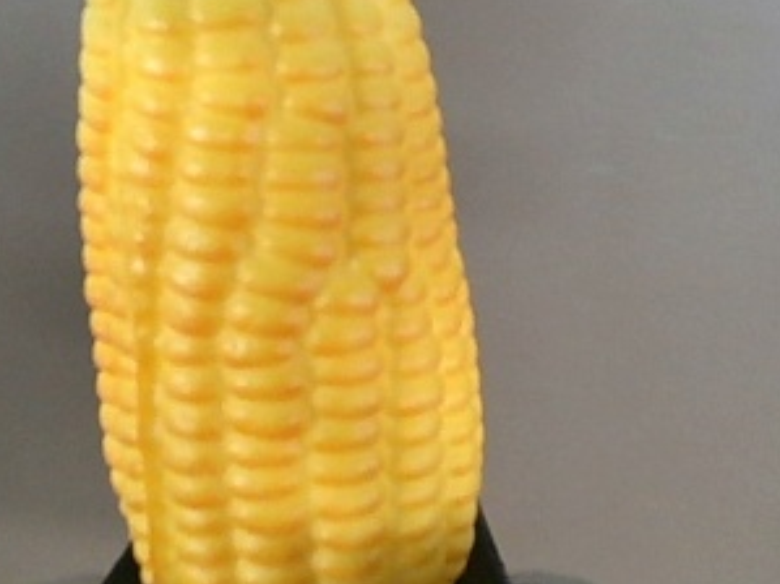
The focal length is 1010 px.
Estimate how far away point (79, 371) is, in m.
0.394
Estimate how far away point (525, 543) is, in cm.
38.2
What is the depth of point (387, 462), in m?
0.118
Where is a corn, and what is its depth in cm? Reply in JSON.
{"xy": [270, 243], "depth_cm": 11.1}
